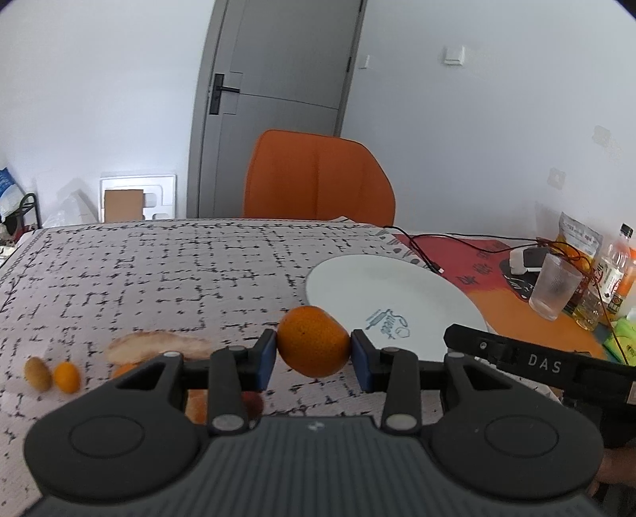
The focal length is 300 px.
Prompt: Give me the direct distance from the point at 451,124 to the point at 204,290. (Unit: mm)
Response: 1055 millimetres

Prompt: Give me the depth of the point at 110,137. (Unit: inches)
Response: 47.0 inches

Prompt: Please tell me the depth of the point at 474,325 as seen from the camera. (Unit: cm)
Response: 28.9 centimetres

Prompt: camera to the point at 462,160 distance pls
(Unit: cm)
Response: 92.3 centimetres

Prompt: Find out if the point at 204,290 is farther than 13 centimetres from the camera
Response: yes

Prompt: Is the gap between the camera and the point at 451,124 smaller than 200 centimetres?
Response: yes

